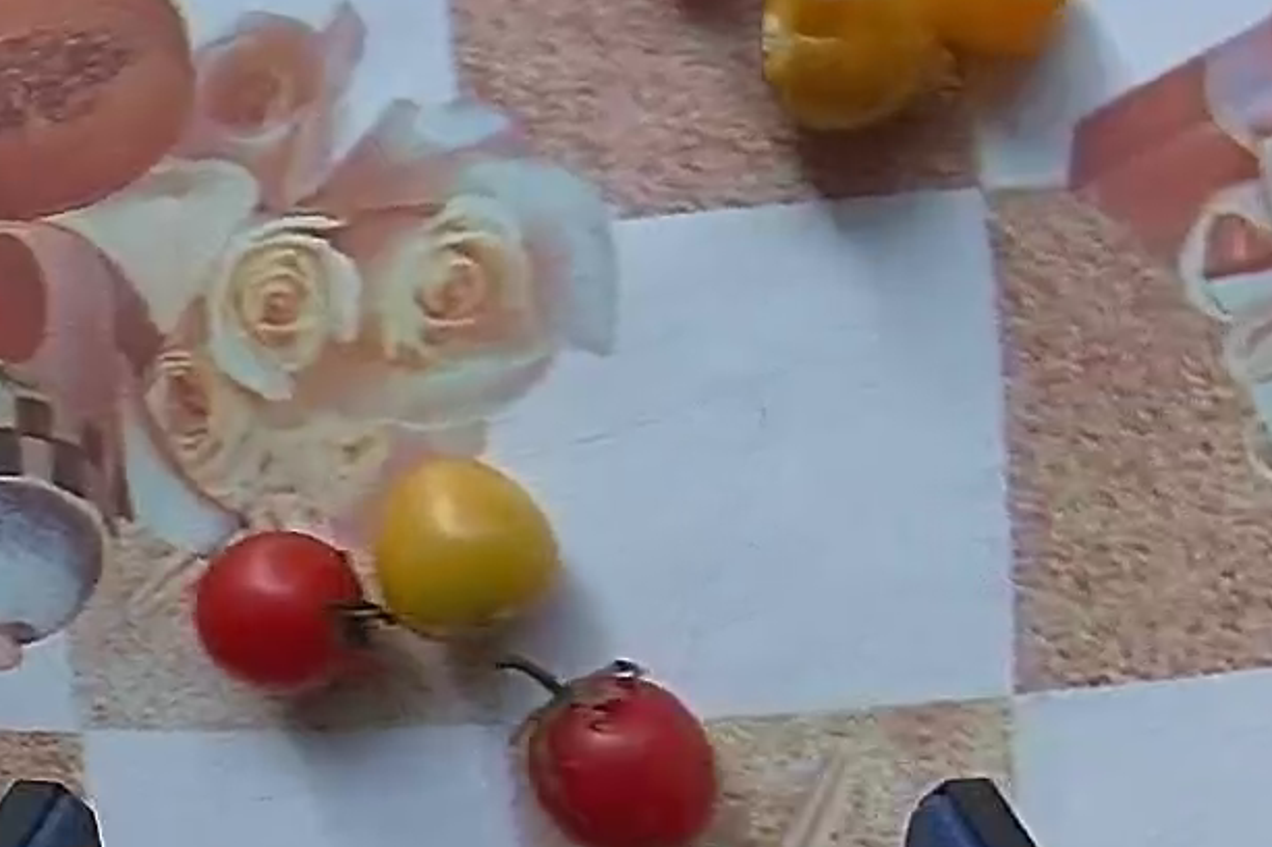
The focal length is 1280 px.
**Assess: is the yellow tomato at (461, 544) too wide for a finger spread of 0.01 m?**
yep

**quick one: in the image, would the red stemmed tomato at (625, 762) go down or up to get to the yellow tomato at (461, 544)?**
up

